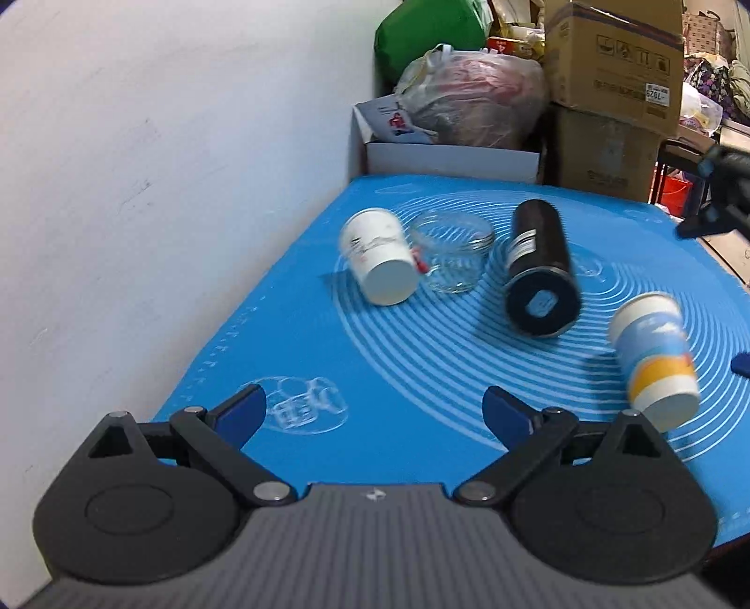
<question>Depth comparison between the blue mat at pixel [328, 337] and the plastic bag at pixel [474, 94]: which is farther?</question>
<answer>plastic bag</answer>
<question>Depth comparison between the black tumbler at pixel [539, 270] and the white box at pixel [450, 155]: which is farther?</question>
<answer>white box</answer>
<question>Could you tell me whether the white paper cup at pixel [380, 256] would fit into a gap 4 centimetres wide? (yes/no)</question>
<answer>no</answer>
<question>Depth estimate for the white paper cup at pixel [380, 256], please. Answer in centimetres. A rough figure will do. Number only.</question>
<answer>31</answer>
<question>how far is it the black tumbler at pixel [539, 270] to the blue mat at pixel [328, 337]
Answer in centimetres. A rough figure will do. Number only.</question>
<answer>18</answer>
